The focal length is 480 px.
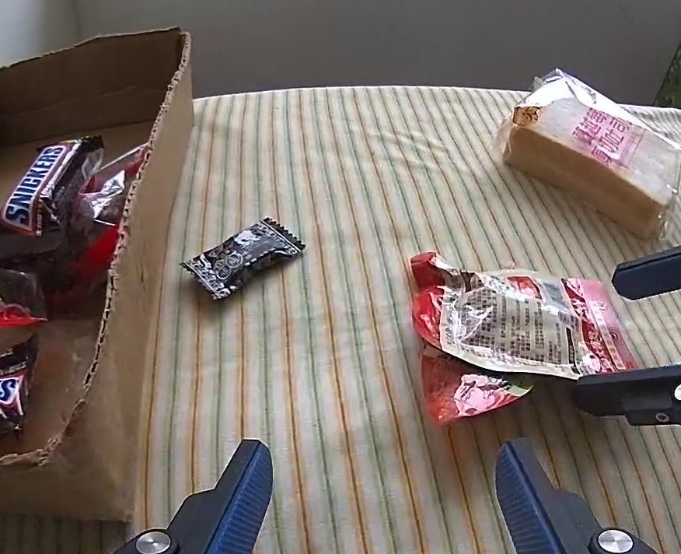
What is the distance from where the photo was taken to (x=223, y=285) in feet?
0.64

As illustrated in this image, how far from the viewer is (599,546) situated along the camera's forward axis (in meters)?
0.06

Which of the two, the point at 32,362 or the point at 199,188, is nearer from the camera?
the point at 32,362

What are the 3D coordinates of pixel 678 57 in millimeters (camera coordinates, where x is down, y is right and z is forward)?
(-474, 667, 720)

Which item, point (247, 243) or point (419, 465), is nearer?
point (419, 465)

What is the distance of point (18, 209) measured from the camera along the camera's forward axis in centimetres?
16.2

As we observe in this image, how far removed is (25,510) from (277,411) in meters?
0.10

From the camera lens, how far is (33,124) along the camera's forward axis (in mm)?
266

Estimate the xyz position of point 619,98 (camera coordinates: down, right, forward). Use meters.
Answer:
(-0.385, 0.562, 0.816)

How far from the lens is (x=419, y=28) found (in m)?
0.68

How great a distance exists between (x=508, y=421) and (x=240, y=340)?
0.11 m

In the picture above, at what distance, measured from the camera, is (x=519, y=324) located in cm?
17.2

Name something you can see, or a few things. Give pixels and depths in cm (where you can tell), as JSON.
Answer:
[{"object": "small black wrapped candy", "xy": [243, 257], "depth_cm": 20.0}, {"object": "cardboard box", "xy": [144, 306]}]

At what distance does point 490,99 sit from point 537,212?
12.5cm

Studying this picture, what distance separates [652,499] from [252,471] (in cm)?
15.2

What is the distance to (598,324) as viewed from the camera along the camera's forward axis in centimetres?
17.9

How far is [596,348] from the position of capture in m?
0.17

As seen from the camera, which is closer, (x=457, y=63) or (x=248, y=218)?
(x=248, y=218)
